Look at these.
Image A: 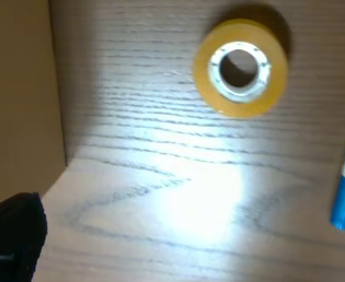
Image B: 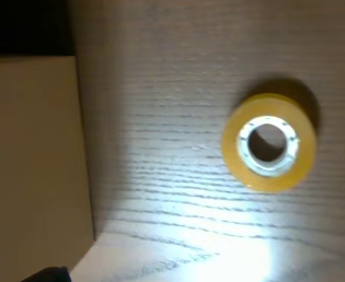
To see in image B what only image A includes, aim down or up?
Down

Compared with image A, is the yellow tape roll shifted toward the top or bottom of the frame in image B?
Bottom

